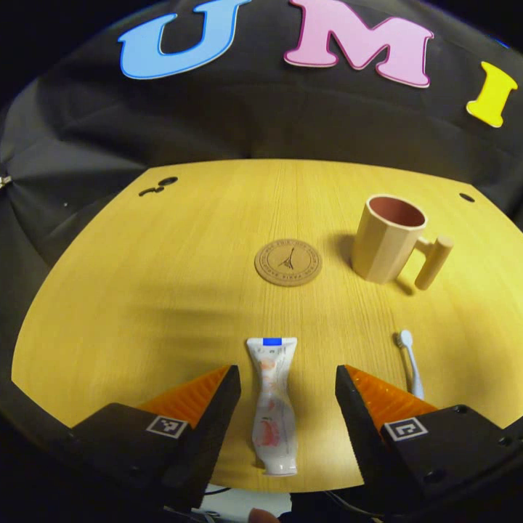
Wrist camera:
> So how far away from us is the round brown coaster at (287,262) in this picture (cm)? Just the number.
30.9
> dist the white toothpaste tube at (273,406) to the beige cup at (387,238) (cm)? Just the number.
22.1
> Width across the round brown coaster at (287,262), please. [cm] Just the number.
9.0
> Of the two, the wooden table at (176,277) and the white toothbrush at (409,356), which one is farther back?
wooden table
